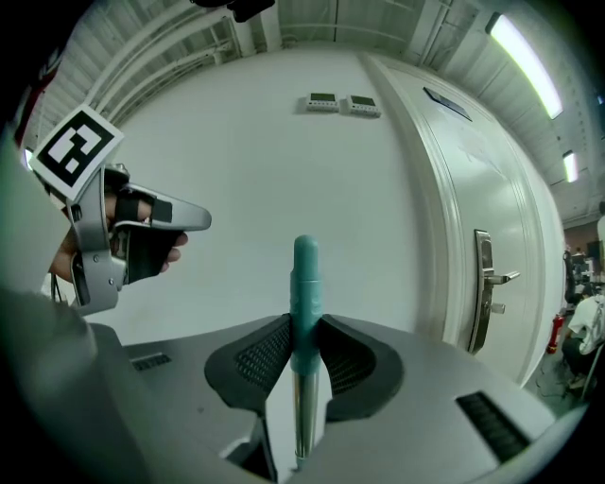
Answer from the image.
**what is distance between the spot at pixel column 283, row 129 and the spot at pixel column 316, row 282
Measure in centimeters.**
approximately 35.2cm

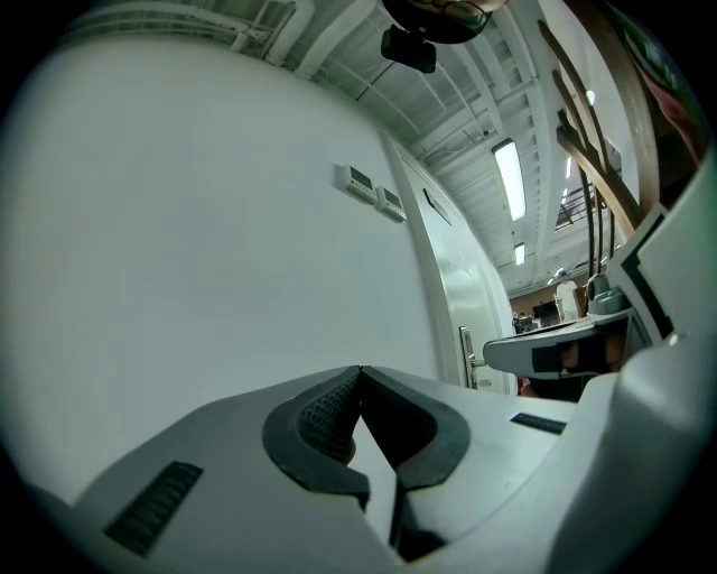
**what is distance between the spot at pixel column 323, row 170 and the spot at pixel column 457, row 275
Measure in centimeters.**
approximately 66.3cm

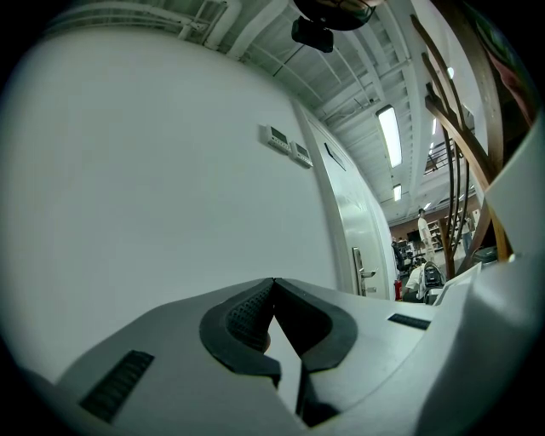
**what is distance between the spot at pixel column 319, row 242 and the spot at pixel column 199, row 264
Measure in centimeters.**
approximately 29.8cm

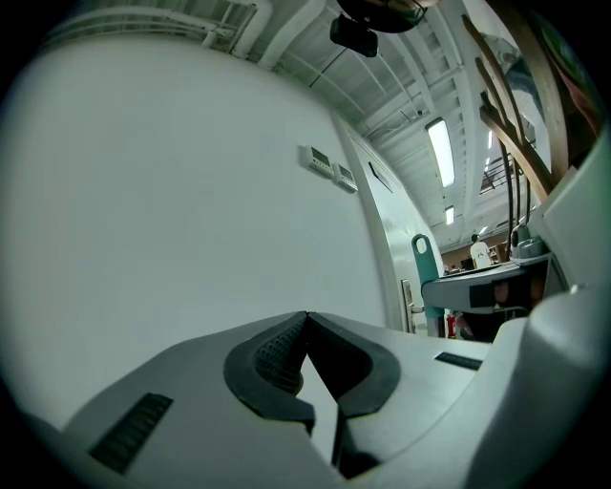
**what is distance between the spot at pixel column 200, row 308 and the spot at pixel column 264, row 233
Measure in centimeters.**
approximately 12.6cm

